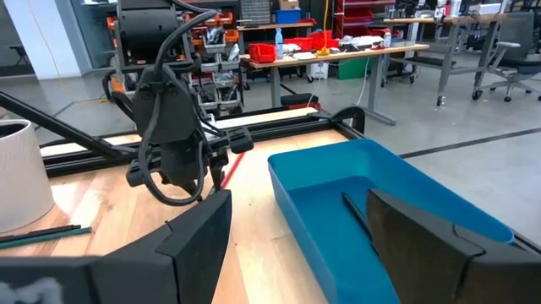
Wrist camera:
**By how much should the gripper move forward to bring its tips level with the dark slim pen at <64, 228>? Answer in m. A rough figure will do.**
Looks like 0.23m.

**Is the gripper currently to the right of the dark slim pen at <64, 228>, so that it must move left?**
Yes.

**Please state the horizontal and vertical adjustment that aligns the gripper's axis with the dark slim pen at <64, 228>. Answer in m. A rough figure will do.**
The gripper should go 0.31m to the left and 0.18m down.

